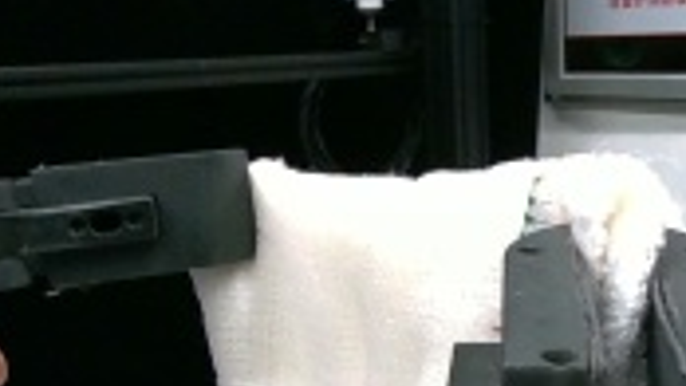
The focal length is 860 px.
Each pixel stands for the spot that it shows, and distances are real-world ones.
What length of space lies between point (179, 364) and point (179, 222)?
4.672 ft

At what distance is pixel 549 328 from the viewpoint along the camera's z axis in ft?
0.27

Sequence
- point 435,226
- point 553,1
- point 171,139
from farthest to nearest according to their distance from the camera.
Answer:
point 553,1 > point 171,139 > point 435,226

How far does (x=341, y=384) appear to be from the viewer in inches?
7.27

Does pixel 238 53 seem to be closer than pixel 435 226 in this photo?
No

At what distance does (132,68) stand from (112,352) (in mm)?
506

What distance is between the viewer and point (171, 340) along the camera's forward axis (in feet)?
5.06

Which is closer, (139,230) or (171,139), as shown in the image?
(139,230)

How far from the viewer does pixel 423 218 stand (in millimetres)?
161

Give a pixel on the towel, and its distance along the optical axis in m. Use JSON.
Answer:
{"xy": [376, 344], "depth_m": 0.174}

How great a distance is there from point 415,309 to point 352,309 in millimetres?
20

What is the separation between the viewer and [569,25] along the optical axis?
1.57 metres

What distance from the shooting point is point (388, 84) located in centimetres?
155.7

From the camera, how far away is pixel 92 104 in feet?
4.23

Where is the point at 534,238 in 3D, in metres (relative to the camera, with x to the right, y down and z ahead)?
(0.026, 0.006, 0.115)

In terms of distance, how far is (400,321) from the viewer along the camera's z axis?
0.17 m

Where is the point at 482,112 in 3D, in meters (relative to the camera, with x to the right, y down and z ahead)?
(0.236, -0.136, 1.437)

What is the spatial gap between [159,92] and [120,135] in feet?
0.28
